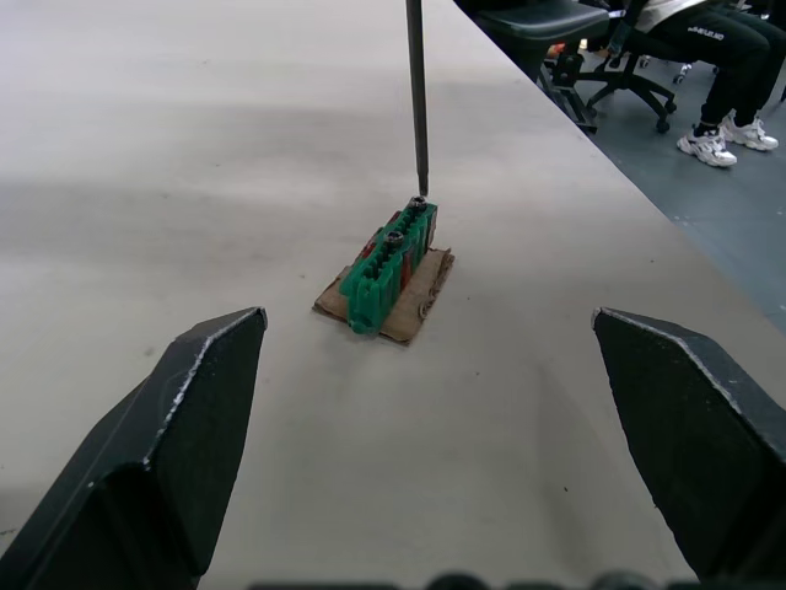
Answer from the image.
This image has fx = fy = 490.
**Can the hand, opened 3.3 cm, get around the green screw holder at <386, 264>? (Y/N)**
Y

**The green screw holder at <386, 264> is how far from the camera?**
Looks like 12 cm.

